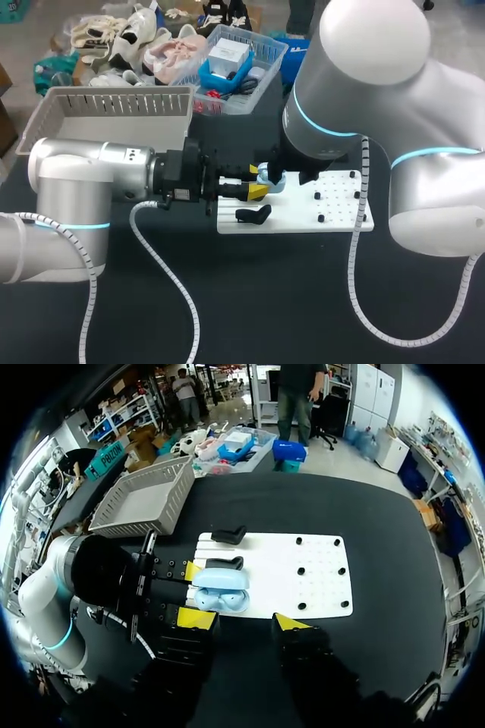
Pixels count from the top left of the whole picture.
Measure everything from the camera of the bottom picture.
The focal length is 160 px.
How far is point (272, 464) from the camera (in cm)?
77.5
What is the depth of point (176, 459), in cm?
38.5
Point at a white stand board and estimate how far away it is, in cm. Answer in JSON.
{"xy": [318, 558], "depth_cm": 27.6}
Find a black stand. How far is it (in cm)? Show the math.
Pixel: (229, 534)
Opposite edges: (212, 539), (245, 534)
Span in the image = sqrt((245 - 212)^2 + (539 - 534)^2) = 33 px
True span: about 6.2 cm
Depth = focal length * true span / span in the image = 160 * 6.2 / 33 = 30.1 cm
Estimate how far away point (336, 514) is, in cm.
32.5
